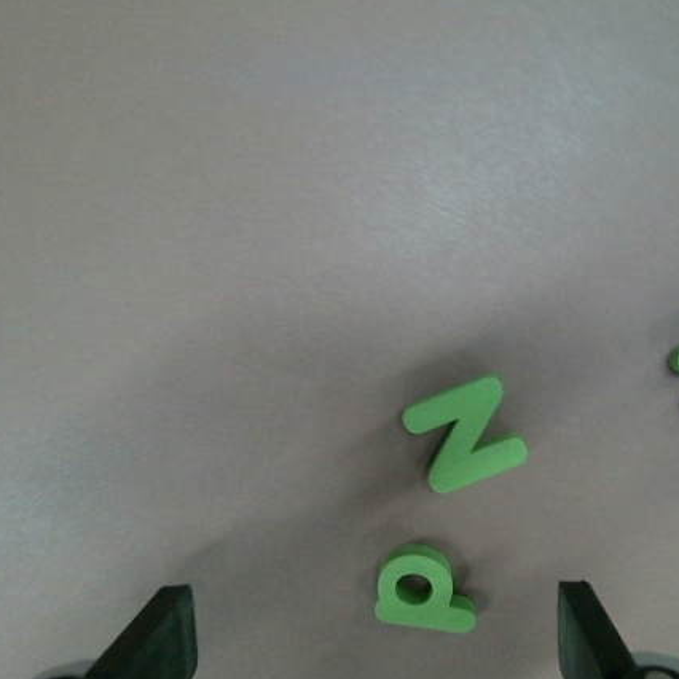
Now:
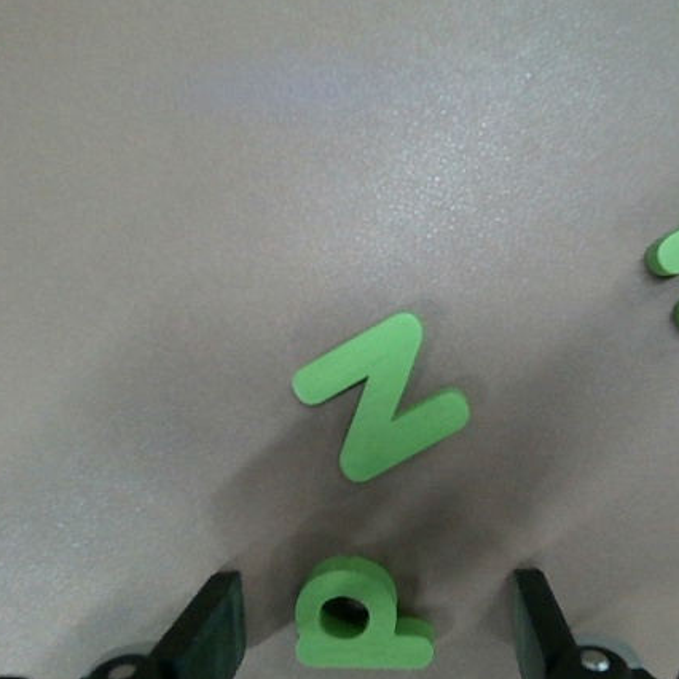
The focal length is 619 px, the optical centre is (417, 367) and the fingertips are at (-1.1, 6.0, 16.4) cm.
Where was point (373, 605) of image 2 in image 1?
[436, 583]
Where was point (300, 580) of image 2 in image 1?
[383, 558]
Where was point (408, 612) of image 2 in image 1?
[459, 591]
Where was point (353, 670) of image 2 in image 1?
[414, 628]
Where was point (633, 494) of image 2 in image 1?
[637, 528]
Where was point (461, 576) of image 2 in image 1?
[502, 569]
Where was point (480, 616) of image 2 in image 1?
[512, 599]
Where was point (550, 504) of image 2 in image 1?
[576, 526]
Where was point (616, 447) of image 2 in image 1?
[629, 492]
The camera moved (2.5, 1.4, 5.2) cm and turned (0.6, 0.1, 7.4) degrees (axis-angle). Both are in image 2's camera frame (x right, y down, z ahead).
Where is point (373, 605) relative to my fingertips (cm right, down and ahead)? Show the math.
Same point in image 1: (436, 583)
Lens distortion: small
Without the rotation = (436, 583) rotated by (-0.6, -0.1, -7.4) degrees = (463, 586)
Disparity in x = 463 - 373 = 90 px
Pixels from centre = 463 - 417 = 46 px
Depth = (focal length · move right - pixels from centre · move ahead) / disparity = (619 · 2.5 - 46 · 5.2) / 90 = (1547.5 - 239.2) / 90 = 1308.3 / 90 = 14.5 cm
Right of the camera = (x - centre x) · depth / focal length = (373 - 417) · 14.5 / 619 = -1.0 cm
Down from the camera = (y - centre y) · depth / focal length = (605 - 367) · 14.5 / 619 = 5.6 cm
Offset = (right, down, depth) - fingertips = (-1.0, 5.6, 14.5) - (-1.1, 6.0, 16.4) = (0.1, -0.4, -1.9) cm
Between the fingers? yes
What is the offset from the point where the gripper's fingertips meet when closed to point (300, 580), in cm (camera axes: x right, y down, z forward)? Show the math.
Same point in image 1: (383, 558)
Lens distortion: small
Without the rotation = (383, 558) rotated by (-0.6, -0.1, -7.4) degrees = (407, 568)
Disparity in x = 407 - 300 = 107 px
Pixels from centre = 407 - 417 = -10 px
Depth = (focal length · move right - pixels from centre · move ahead) / disparity = (619 · 2.5 - (-10) · 5.2) / 107 = (1547.5 - (-52)) / 107 = 1599.5 / 107 = 14.9 cm
Right of the camera = (x - centre x) · depth / focal length = (300 - 417) · 14.9 / 619 = -2.8 cm
Down from the camera = (y - centre y) · depth / focal length = (580 - 367) · 14.9 / 619 = 5.1 cm
Offset = (right, down, depth) - fingertips = (-2.8, 5.1, 14.9) - (-1.1, 6.0, 16.4) = (-1.7, -0.9, -1.5) cm
Between the fingers? yes
